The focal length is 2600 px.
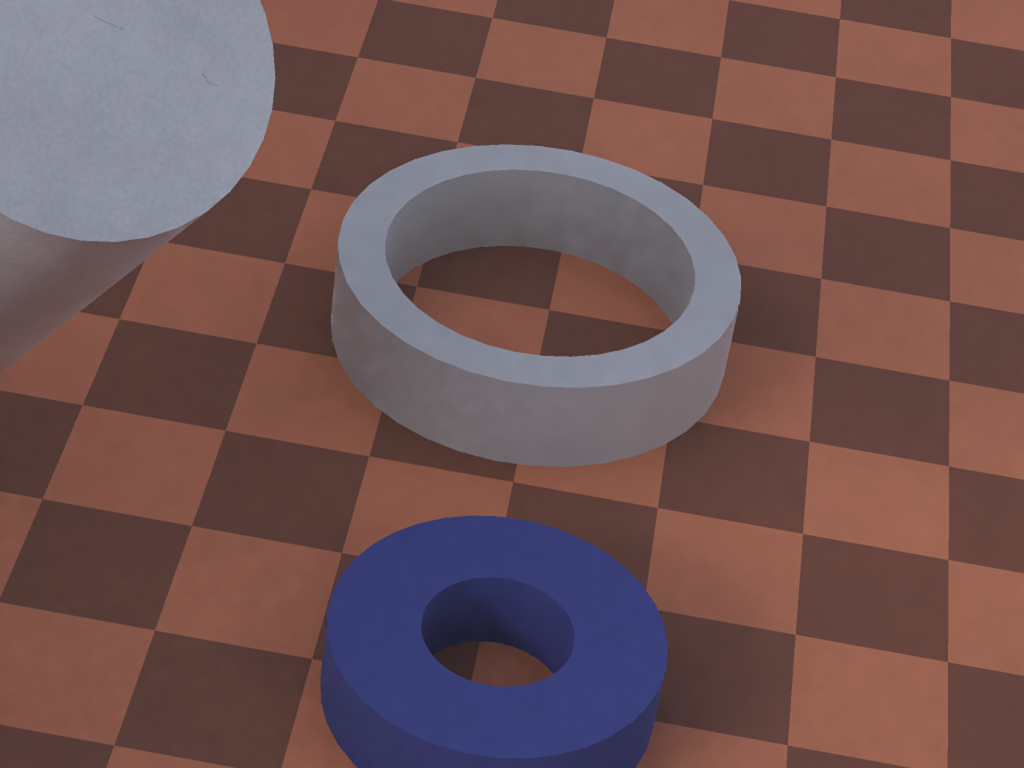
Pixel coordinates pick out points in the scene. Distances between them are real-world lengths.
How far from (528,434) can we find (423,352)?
0.102 ft

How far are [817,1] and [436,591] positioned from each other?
0.316 meters

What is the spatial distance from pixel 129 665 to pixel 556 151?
0.195 meters

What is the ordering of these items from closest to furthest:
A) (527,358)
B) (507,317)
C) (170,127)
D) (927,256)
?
(170,127), (527,358), (507,317), (927,256)

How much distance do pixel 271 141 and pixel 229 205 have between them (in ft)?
0.107

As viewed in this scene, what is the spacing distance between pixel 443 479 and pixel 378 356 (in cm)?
3.4

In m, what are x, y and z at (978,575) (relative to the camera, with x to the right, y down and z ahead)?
(0.107, 0.044, 0.595)

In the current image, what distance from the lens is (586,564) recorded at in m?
0.555

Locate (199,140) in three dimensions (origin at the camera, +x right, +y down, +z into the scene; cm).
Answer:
(-5.3, -4.1, 43.7)

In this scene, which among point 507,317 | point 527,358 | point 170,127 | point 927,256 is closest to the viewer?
point 170,127

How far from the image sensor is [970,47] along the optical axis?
2.564 feet

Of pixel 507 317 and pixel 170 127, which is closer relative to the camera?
pixel 170 127

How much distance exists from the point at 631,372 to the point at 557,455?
0.026 meters

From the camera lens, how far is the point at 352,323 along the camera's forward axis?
2.020 feet

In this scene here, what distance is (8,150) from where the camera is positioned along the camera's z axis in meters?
0.421

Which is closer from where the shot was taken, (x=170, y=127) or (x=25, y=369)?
(x=170, y=127)

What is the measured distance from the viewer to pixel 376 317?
0.605m

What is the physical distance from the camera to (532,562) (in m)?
0.553

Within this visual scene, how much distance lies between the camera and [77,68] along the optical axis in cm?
43.0

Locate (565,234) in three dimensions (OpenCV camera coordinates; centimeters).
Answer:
(1.4, -3.9, 67.1)

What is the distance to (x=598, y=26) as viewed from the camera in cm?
76.6

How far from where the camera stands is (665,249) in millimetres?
652

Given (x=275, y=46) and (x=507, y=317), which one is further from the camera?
(x=275, y=46)
